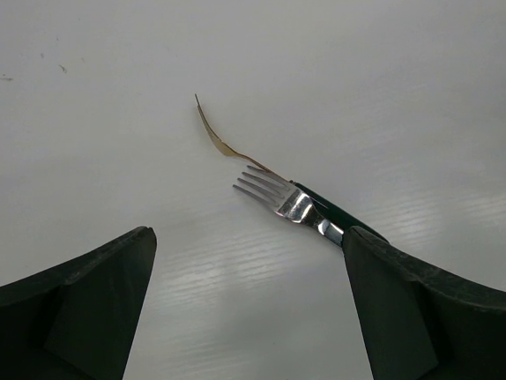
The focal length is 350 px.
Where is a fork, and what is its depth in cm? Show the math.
Location: (278, 194)
Edges: (242, 173), (342, 234)
Span in the image = √((342 − 242)² + (234 − 173)²) = 117 px
Actual span ≈ 9.0 cm
Distance = focal length × actual span ÷ span in the image = 350 × 9.0 ÷ 117 = 26.9 cm
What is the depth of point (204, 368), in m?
0.242
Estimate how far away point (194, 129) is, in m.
0.285
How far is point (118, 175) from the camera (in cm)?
28.0
